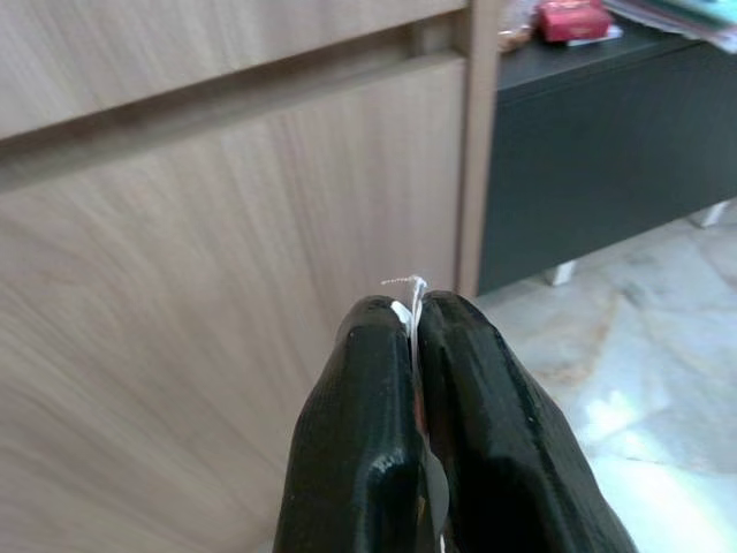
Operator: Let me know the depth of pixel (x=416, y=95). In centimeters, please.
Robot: 21.9 cm
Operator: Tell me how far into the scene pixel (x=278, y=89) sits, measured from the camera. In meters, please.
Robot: 0.193 m
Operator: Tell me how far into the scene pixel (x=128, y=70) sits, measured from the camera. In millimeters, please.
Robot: 163 mm
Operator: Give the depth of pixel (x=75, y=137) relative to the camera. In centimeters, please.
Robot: 17.4 cm
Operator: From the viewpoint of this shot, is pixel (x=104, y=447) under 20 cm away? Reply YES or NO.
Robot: NO
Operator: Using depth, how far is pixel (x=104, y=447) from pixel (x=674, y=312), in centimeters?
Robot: 96.3 cm
